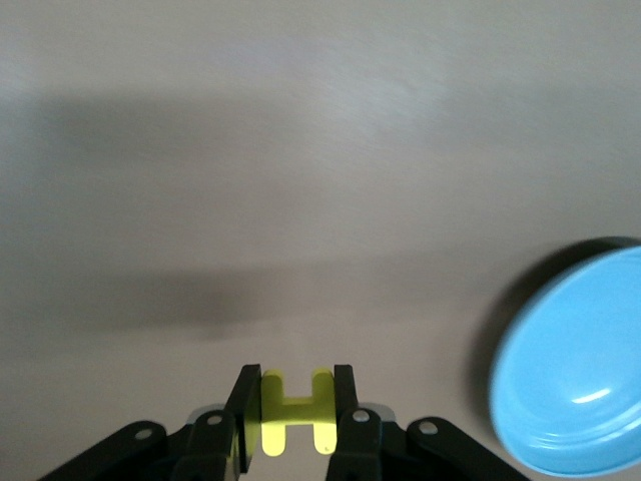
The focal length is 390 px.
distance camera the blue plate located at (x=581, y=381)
It's about 0.304 m away.

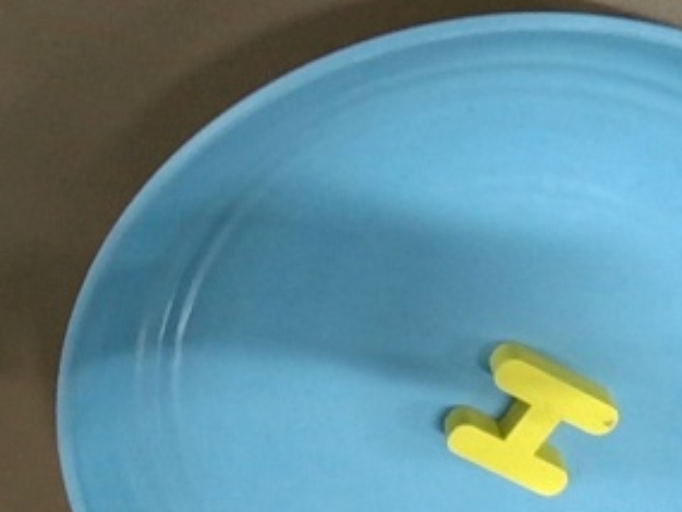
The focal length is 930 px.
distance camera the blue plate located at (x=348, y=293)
It's about 0.206 m away.

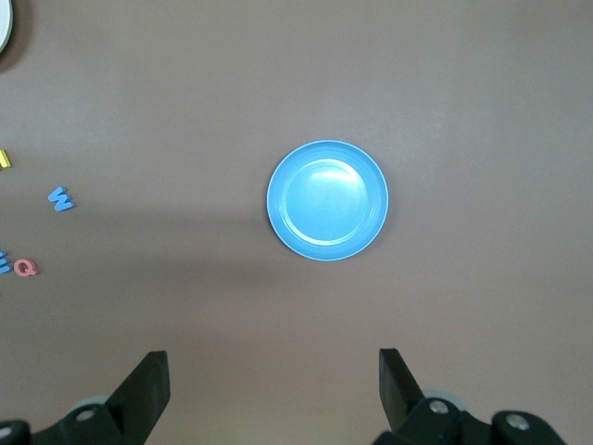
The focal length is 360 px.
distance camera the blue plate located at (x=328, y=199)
It's about 0.603 m away.

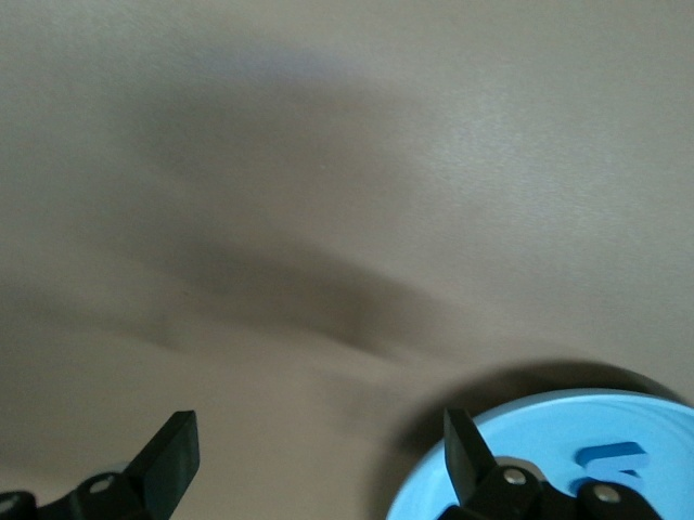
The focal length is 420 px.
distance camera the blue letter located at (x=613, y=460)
It's about 0.208 m away.

